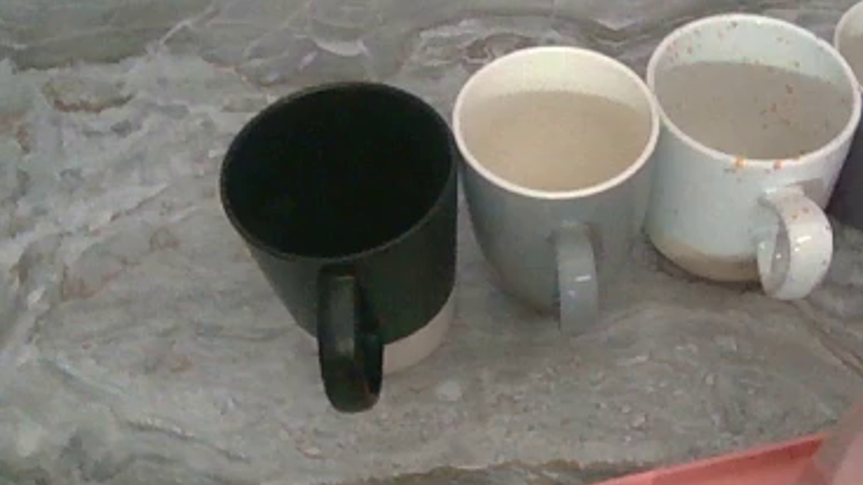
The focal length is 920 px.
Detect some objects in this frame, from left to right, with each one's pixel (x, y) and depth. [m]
black mug: [343, 195], 0.389 m
gray mug: [556, 146], 0.391 m
white speckled mug: [760, 115], 0.435 m

